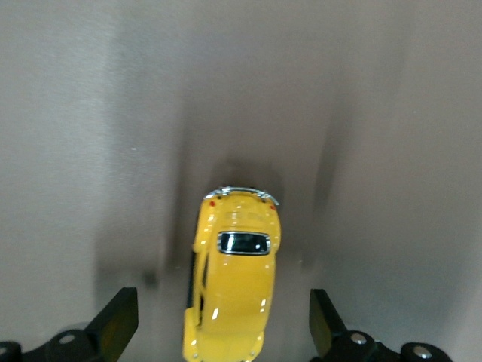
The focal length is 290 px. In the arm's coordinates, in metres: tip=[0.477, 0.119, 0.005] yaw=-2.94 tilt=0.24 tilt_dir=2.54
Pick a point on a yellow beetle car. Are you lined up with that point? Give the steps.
Yellow beetle car: at (232, 275)
Spot straight below the gripper: (225, 294)
Error right in the image: about 0.002 m
Error up in the image: about 0.026 m
Image right, in the arm's axes = (cos(yaw), sin(yaw)) = (cos(-2.94), sin(-2.94)) = (-0.980, -0.200)
Image up, in the arm's axes = (-sin(yaw), cos(yaw)) = (0.200, -0.980)
Move = error right * image right + error up * image up = 0.002 * (-0.980, -0.200) + 0.026 * (0.200, -0.980) = (0.003, -0.026) m
Goal = tip + move = (0.477, 0.119) + (0.003, -0.026) = (0.480, 0.093) m
Distance to move = sqrt(0.003^2 + (-0.026)^2) = 0.026 m
Lined up (within 0.02 m)? 0.026 >= 0.02, so no
